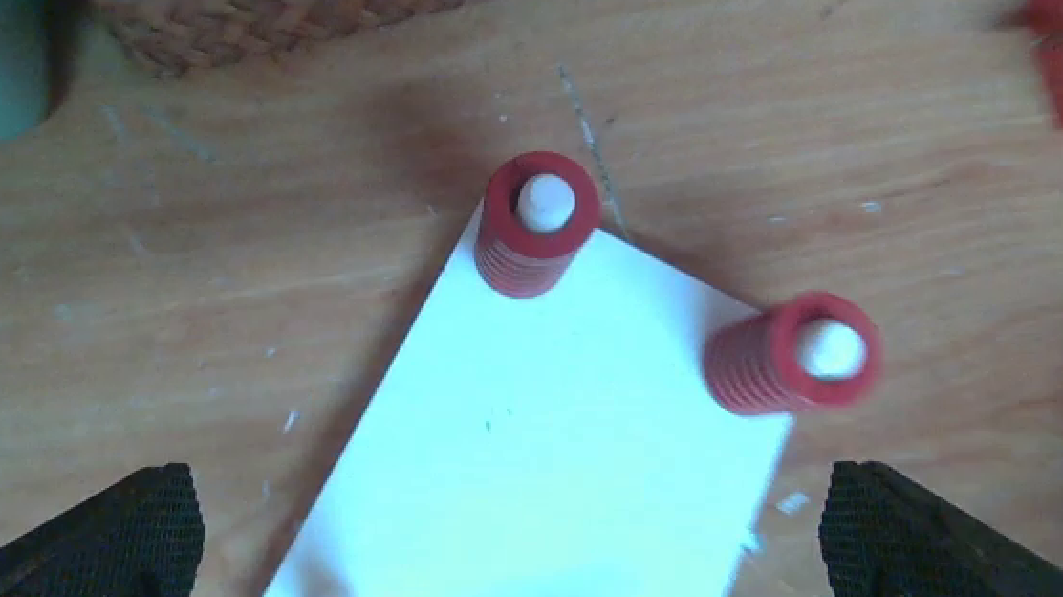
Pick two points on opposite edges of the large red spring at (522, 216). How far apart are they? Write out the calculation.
Actual size ≈ 2.8 cm
Edge pixels: (486, 191), (575, 254)
Size in pixels = √((575 − 486)² + (254 − 191)²) = 109 px
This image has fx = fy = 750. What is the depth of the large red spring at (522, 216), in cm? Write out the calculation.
Distance = focal length × actual size ÷ size in pixels = 750 × 2.8 ÷ 109 = 19.3 cm
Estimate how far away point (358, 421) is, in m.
0.238
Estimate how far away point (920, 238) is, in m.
0.273
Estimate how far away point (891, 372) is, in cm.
25.8
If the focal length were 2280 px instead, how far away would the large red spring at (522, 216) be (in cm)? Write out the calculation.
Distance = focal length × actual size ÷ size in pixels = 2280 × 2.8 ÷ 109 = 58.6 cm
